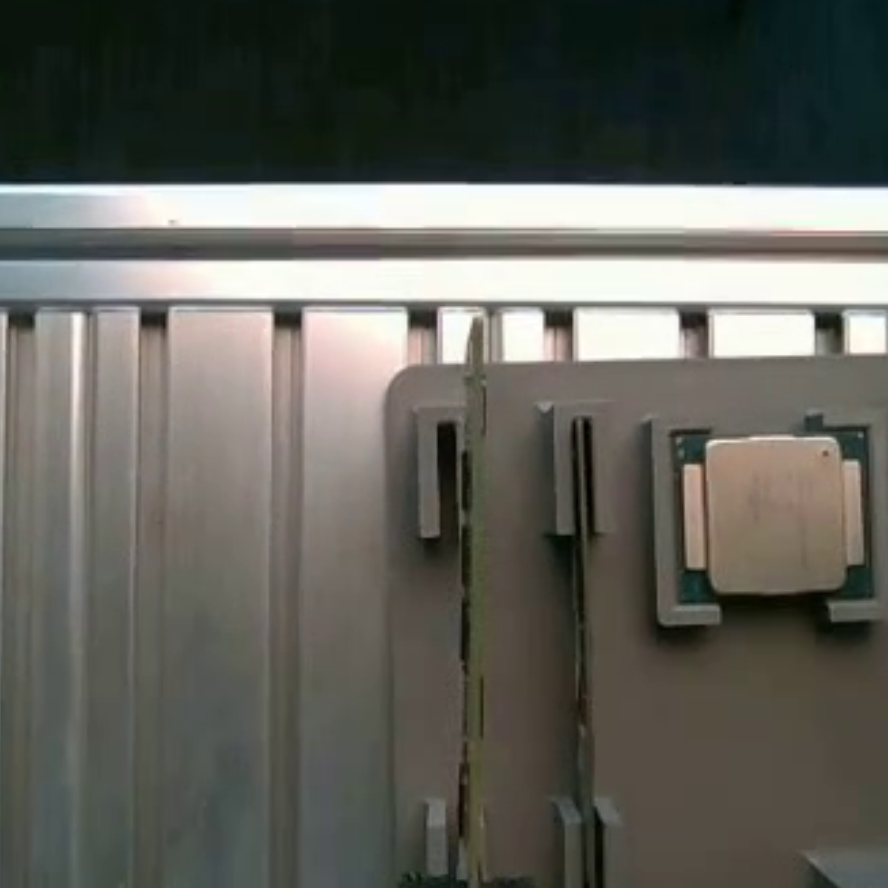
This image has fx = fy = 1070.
Q1. Please say whether the square silver processor is too wide for gripper fingers that open to 9 cm.
A1. Nope

Q2. Move the square silver processor, not the camera: which way, horizontally, gets it centred in the image?
A2. left

